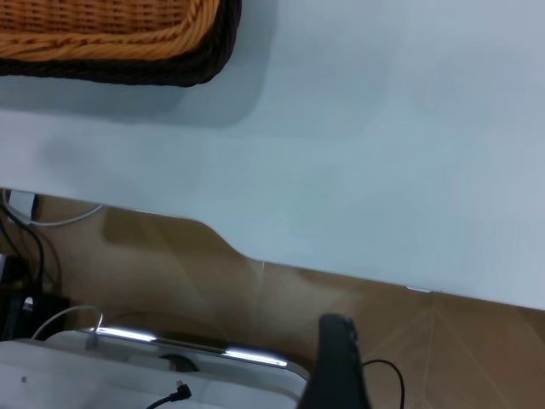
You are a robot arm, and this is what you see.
<question>How far apart, point to point, are the brown basket at pixel <103, 25> and the black basket at pixel <205, 64> in inches? Round it. Number only.</question>
<answer>5</answer>
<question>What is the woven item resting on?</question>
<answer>The woven basket is resting on the white tabletop.</answer>
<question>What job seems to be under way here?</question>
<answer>Unclear; no object is visibly being handled.</answer>
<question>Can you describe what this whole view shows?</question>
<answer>The camera looks down on a white tabletop with part of a woven basket at its upper left corner. Below the table edge there is a brown floor with cables and a pale piece of equipment that has bright reflections or lights along it. A dark, blurry shape pokes up at the bottom of the view.</answer>
<question>Which lies at the greater depth: pixel <211, 37> or pixel <301, 147>?</question>
<answer>pixel <301, 147></answer>
<question>Given pixel <54, 134> and the black basket at pixel <205, 64>, return the one closer to the camera.</question>
<answer>black basket at pixel <205, 64></answer>
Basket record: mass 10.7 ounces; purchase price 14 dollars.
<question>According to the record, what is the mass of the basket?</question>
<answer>The basket's mass is 10.7 ounces.</answer>
<question>Pixel <394, 321> and the brown basket at pixel <103, 25>: which is further from the camera?</question>
<answer>pixel <394, 321></answer>
